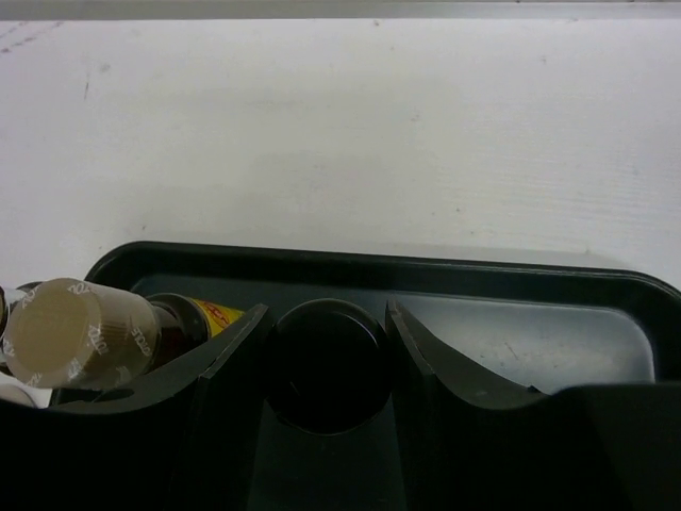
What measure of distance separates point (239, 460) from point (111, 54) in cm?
34.9

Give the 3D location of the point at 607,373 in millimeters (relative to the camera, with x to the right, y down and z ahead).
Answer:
(140, 60, 219)

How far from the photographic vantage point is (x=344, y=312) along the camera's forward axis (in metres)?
0.133

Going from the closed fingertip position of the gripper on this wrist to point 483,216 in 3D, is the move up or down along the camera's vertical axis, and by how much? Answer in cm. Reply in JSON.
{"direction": "up", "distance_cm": 4.5}

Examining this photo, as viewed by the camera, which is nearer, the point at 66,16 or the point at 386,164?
the point at 386,164

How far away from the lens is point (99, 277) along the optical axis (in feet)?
0.833

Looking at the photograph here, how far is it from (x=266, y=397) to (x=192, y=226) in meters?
0.178

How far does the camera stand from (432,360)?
9.2cm

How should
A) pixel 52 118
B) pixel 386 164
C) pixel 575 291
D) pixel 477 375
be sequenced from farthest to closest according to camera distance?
pixel 52 118
pixel 386 164
pixel 575 291
pixel 477 375

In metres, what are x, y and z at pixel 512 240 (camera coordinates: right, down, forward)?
(0.100, -0.011, 0.246)

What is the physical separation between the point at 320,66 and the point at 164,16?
0.146 m

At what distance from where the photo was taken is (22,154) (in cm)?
31.6

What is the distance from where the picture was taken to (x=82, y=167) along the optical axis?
30.5 centimetres

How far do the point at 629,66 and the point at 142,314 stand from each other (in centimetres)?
31.3

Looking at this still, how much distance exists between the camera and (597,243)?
238mm

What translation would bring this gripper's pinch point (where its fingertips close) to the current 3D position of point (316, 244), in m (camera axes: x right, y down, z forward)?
(-0.011, -0.029, 0.113)

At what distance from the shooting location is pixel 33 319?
104mm

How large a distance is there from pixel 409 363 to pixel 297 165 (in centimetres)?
20.7

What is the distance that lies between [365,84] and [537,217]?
145mm

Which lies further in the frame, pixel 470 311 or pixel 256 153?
pixel 256 153

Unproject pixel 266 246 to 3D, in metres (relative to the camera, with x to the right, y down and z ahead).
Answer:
(-0.048, -0.008, 0.267)

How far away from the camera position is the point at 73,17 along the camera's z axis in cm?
34.8

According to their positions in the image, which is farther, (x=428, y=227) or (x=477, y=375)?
(x=428, y=227)

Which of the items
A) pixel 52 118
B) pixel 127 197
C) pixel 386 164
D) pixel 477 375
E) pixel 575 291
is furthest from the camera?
pixel 52 118

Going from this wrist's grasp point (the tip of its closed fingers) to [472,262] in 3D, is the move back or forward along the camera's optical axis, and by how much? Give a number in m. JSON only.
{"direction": "forward", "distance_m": 0.073}

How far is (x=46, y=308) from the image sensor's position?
10.4cm

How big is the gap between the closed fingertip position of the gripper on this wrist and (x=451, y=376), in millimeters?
72
